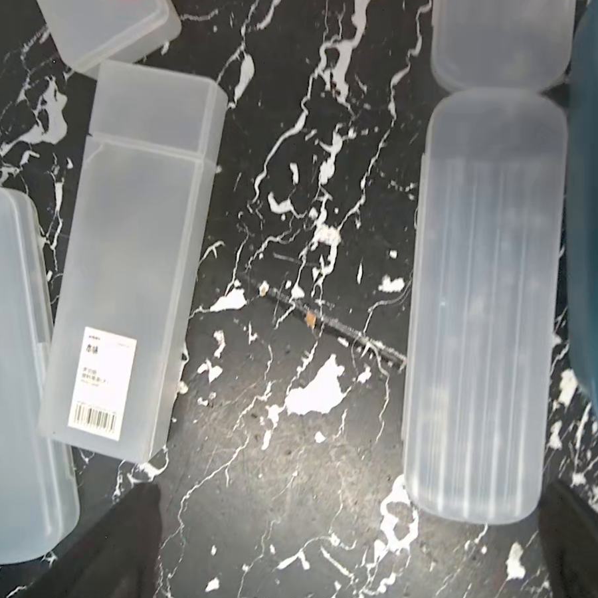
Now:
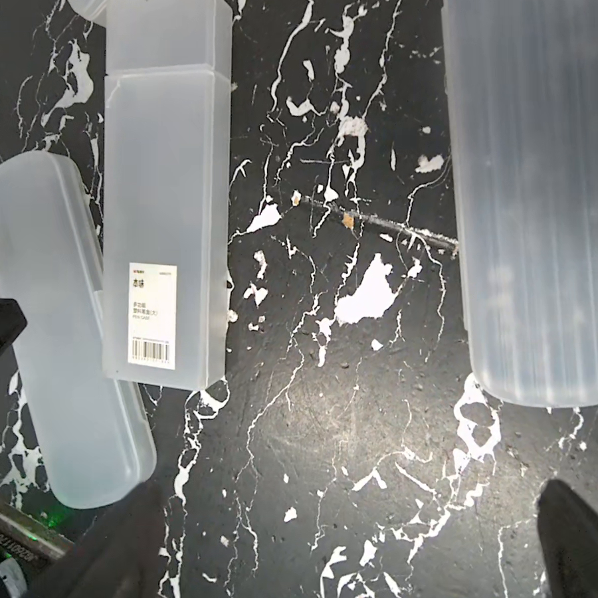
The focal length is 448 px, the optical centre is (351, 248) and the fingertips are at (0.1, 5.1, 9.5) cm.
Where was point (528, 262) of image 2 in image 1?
[463, 388]
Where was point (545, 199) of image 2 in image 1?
[485, 337]
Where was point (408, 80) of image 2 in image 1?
[384, 206]
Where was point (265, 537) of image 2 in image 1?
out of view
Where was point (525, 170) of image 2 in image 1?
[472, 309]
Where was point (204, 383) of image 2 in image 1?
[146, 455]
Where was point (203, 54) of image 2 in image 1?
[196, 143]
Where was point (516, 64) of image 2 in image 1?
[478, 219]
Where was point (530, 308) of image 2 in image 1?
[459, 427]
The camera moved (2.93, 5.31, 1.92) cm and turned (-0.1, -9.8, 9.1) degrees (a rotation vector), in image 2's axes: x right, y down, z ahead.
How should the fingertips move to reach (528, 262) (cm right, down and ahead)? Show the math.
Same point in image 1: (463, 388)
Lens distortion: small, but non-square pixels can throw off triangulation
Depth ≈ 21.5 cm
Right of the camera = (x - centre x) · depth / focal length = (528 - 351) · 21.5 / 448 = 8.5 cm
Down from the camera = (y - centre y) · depth / focal length = (262 - 248) · 21.5 / 448 = 0.7 cm
From the fingertips = (right, down, depth) - fingertips = (8.5, 0.7, 21.5) - (0.1, 5.1, 9.5) = (8.4, -4.4, 12.0) cm
Between the fingers? no
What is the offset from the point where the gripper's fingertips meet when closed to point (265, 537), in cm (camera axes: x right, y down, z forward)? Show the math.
Same point in image 1: out of view, so can't triangulate
Depth ≈ 26.4 cm
Right of the camera ≈ -5.1 cm
Down from the camera ≈ 15.9 cm
From the fingertips = (right, down, depth) - fingertips = (-5.1, 15.9, 26.4) - (0.1, 5.1, 9.5) = (-5.2, 10.8, 16.9) cm
Between the fingers? no
